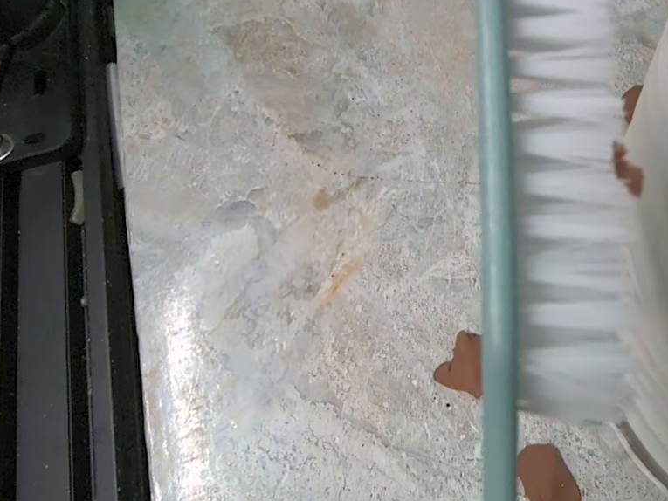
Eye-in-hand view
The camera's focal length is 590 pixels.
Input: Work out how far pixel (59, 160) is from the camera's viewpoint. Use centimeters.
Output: 35.3 centimeters or so.
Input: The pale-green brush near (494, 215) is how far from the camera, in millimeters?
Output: The camera is 83 millimeters from the pale-green brush near (494, 215).
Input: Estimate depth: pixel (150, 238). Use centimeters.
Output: 32.9 centimeters.
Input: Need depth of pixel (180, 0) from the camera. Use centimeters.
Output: Maybe 36.6 centimeters.
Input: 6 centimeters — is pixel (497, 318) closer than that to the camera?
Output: no
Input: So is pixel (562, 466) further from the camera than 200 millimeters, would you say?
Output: yes
